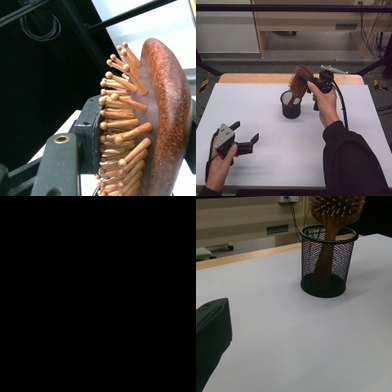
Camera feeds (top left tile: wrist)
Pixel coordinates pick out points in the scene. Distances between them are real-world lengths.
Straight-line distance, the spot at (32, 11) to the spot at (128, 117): 4.5 ft.
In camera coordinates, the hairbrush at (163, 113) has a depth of 0.2 ft.
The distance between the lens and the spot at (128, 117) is 0.3 ft.
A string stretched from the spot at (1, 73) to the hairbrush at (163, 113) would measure 4.3 ft.
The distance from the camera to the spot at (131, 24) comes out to 4.6 ft.
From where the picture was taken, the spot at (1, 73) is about 4.0 ft away.
